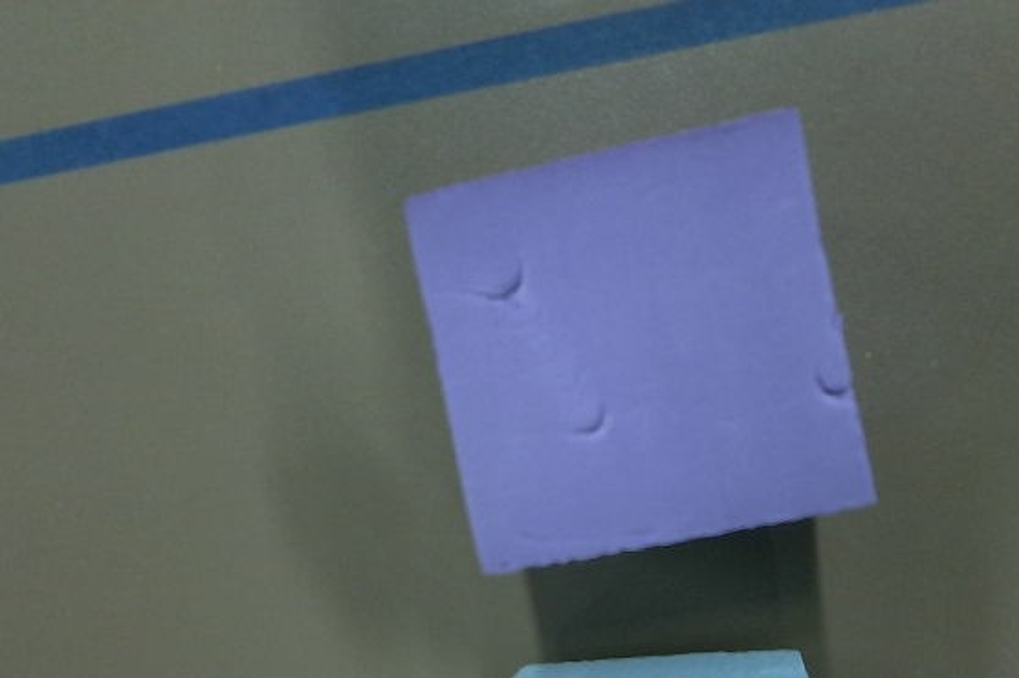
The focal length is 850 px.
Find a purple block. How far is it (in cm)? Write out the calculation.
Pixel: (636, 325)
Endpoints: (445, 385), (834, 305)
Apparent size = √((834 - 445)² + (385 - 305)²) = 397 px
Physical size ≈ 5.9 cm
Depth = focal length · physical size / apparent size = 850 · 5.9 / 397 = 12.6 cm
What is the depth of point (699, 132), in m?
0.125
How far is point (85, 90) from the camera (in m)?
0.197
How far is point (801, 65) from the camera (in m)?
0.180
